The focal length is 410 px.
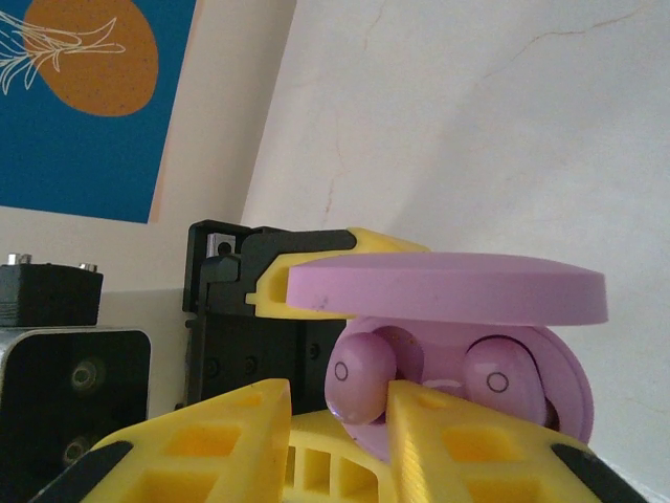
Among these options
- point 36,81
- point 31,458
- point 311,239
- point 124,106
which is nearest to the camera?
point 31,458

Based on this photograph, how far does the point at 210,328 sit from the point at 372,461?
2.67 inches

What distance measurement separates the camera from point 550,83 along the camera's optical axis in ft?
1.168

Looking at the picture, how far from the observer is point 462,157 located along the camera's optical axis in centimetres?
41.1

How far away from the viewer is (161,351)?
0.452 ft

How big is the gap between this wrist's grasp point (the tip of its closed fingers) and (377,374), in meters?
0.012

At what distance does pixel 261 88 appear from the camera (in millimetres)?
702

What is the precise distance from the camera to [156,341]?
136mm

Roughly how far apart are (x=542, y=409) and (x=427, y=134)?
15.72 inches

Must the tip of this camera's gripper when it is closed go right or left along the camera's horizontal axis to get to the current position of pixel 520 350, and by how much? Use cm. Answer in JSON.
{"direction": "right", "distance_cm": 3.6}

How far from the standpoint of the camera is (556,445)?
6.3 centimetres

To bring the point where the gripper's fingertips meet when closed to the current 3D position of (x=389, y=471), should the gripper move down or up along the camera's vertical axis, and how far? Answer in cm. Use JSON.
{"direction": "down", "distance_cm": 1.9}

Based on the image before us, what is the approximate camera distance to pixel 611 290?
31.2 centimetres

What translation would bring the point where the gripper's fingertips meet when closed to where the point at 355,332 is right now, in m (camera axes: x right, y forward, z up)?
(0.004, 0.005, 0.014)

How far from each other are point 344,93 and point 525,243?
1.015 feet

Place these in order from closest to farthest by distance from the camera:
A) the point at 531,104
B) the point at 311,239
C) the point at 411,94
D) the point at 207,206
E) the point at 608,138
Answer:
the point at 311,239
the point at 608,138
the point at 531,104
the point at 411,94
the point at 207,206

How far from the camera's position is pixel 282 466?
83mm

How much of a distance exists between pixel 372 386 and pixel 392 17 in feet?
1.679

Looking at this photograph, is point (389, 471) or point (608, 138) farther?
point (608, 138)

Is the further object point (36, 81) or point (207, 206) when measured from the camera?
point (207, 206)

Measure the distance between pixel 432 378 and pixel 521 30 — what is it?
39.9 centimetres

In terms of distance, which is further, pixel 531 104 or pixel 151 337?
pixel 531 104

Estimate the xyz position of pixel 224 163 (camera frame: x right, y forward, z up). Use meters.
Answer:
(-0.186, 0.705, 0.150)

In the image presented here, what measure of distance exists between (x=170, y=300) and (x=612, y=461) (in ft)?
1.110

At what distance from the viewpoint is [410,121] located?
1.507 ft

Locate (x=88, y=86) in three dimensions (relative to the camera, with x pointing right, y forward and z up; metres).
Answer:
(-0.326, 0.543, 0.220)

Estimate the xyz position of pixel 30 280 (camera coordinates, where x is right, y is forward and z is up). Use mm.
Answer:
(-74, 100, -7)
